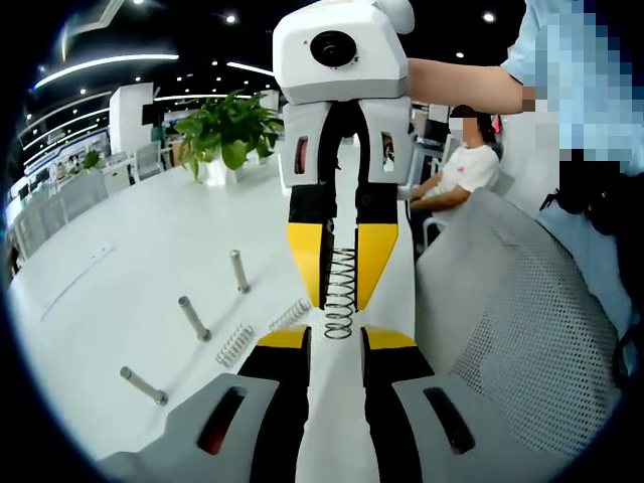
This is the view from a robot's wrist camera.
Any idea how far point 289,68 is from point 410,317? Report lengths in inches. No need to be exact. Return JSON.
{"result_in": 10}
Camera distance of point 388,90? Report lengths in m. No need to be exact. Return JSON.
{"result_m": 0.10}
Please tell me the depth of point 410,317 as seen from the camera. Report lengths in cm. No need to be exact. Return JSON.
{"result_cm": 23}
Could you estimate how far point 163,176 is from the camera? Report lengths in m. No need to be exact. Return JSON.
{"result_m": 0.77}
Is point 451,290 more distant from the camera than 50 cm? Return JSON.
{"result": false}
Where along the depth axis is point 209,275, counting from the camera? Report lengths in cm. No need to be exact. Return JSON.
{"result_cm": 27}
